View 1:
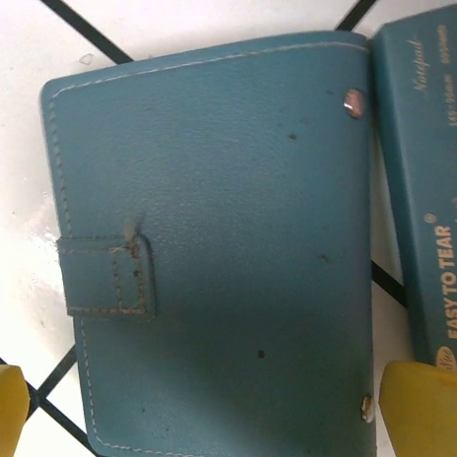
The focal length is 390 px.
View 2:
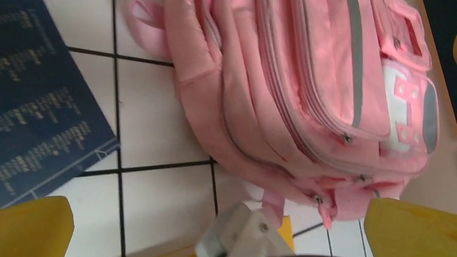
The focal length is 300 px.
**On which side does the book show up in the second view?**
Left.

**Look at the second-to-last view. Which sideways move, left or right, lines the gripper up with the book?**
Right.

